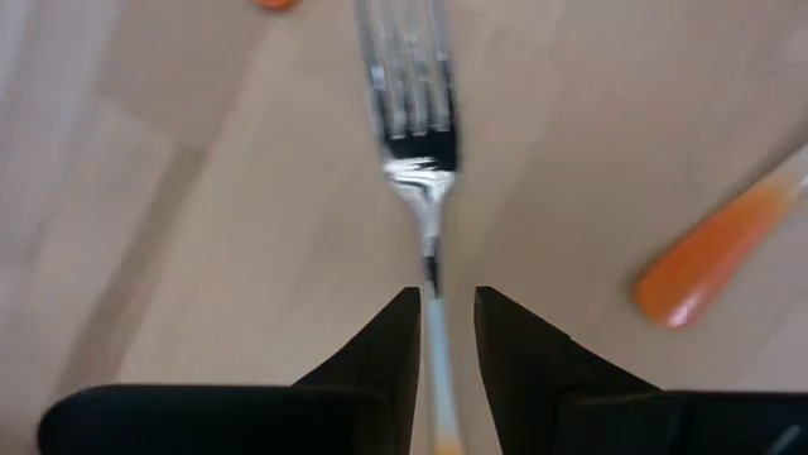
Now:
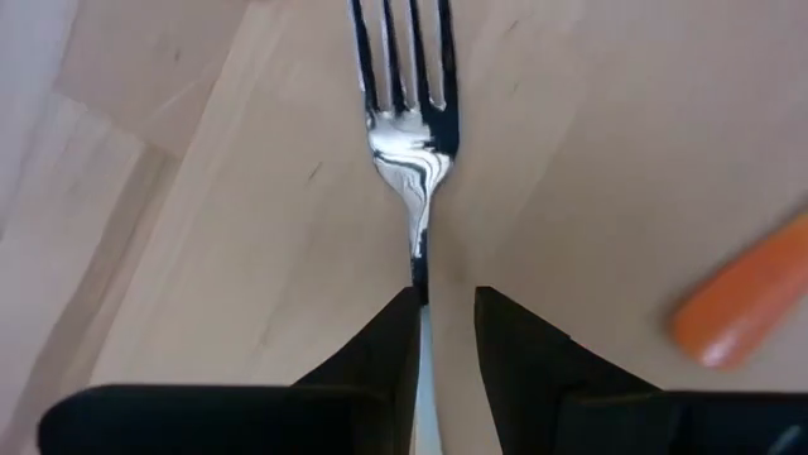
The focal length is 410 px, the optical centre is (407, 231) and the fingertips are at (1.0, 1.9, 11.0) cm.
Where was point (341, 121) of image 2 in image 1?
[349, 126]
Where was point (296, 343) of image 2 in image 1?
[310, 324]
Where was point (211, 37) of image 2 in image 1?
[235, 49]
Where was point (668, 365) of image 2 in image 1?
[634, 330]
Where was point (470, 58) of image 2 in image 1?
[464, 63]
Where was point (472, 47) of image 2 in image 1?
[465, 54]
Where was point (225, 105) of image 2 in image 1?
[247, 110]
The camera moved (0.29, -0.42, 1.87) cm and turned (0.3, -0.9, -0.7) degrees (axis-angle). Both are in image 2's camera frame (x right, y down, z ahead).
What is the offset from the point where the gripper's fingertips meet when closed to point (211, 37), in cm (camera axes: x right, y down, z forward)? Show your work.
Same point in image 1: (235, 49)
Lens distortion: small
Without the rotation = (235, 49) rotated by (-0.3, 0.9, 0.7) degrees = (245, 51)
Parallax in x = 245 − 211 = 34 px
Pixels from centre = 245 − 407 = -162 px
Depth = (focal length × move right − pixels from centre × move ahead) ÷ parallax = (410 × 0.29 − (-162) × 1.87) ÷ 34 = (118.9 − (-302.94)) ÷ 34 = 421.84 ÷ 34 = 12.4 cm
Right of the camera = (x − centre x) × depth ÷ focal length = (211 − 407) × 12.4 ÷ 410 = -5.9 cm
Down from the camera = (y − centre y) × depth ÷ focal length = (37 − 231) × 12.4 ÷ 410 = -5.9 cm
From the fingertips = (right, down, depth) − fingertips = (-5.9, -5.9, 12.4) − (1.0, 1.9, 11.0) = (-6.9, -7.8, 1.4) cm
Between the fingers? no
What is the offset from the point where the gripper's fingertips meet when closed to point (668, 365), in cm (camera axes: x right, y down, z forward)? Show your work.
Same point in image 1: (634, 330)
Lens distortion: small
Without the rotation = (634, 330) rotated by (-0.3, 0.9, 0.7) degrees = (642, 336)
Parallax in y = 336 − 365 = -29 px
Pixels from centre = 336 − 231 = 105 px
Depth = (focal length × move down − pixels from centre × move ahead) ÷ parallax = (410 × (-0.42) − 105 × 1.87) ÷ (-29) = (-172.2 − 196.35) ÷ (-29) = -368.55 ÷ (-29) = 12.7 cm
Right of the camera = (x − centre x) × depth ÷ focal length = (668 − 407) × 12.7 ÷ 410 = 8.1 cm
Down from the camera = (y − centre y) × depth ÷ focal length = (365 − 231) × 12.7 ÷ 410 = 4.2 cm
From the fingertips = (right, down, depth) − fingertips = (8.1, 4.2, 12.7) − (1.0, 1.9, 11.0) = (7.1, 2.3, 1.7) cm
Between the fingers? no
